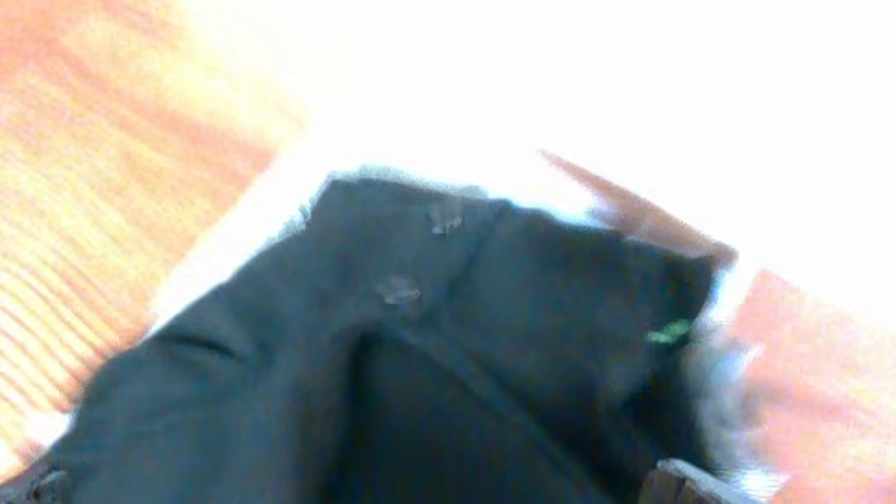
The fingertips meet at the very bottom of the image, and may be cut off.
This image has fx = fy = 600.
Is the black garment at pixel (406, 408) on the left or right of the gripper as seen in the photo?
right
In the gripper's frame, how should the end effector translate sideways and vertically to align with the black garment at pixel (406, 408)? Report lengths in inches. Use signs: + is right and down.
0.5, 1.2
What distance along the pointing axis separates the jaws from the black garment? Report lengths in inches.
2.5
